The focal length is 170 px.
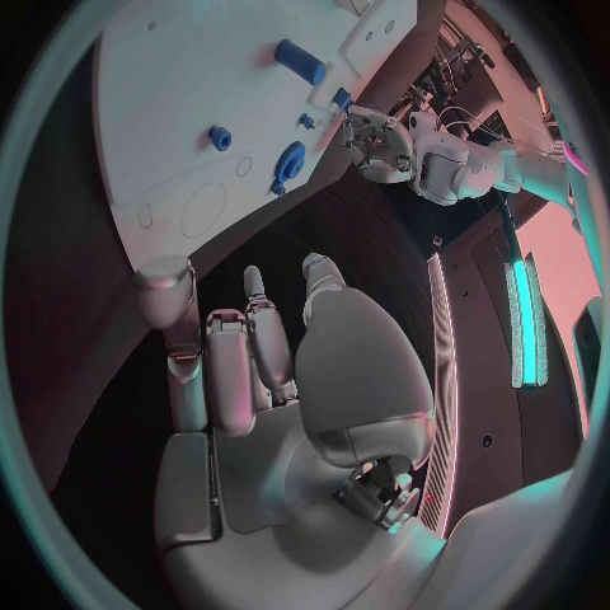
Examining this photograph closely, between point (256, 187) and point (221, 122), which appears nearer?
point (221, 122)

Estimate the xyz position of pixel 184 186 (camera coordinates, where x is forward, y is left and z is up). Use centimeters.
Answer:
(11.6, 10.2, 8.3)

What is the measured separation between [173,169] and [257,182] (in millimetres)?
148

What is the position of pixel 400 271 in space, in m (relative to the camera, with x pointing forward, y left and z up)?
(1.589, -1.049, 0.273)

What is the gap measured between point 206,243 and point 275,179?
0.140m

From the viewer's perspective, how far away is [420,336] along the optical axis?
1490mm

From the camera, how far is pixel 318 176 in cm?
45.2

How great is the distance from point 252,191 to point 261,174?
25 millimetres

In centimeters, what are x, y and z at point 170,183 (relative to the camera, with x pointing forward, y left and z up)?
(10.1, 10.4, 7.7)

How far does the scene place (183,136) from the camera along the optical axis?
0.078 metres

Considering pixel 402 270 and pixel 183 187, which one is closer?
pixel 183 187

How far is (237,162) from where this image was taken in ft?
0.504

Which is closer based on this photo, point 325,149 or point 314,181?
point 325,149

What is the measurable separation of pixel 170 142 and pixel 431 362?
7.197 ft

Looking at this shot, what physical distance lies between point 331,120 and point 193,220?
0.873 feet

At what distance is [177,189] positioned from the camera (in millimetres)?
111

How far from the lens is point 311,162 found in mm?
328

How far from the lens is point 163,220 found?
118 millimetres

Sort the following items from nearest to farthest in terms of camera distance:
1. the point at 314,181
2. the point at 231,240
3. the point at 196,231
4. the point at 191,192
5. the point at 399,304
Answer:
the point at 191,192, the point at 196,231, the point at 231,240, the point at 314,181, the point at 399,304

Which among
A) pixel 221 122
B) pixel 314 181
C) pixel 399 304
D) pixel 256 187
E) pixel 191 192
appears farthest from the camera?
pixel 399 304

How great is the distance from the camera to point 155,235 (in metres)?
0.119

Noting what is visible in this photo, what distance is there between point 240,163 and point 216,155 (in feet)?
0.159

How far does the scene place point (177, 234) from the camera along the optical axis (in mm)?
148
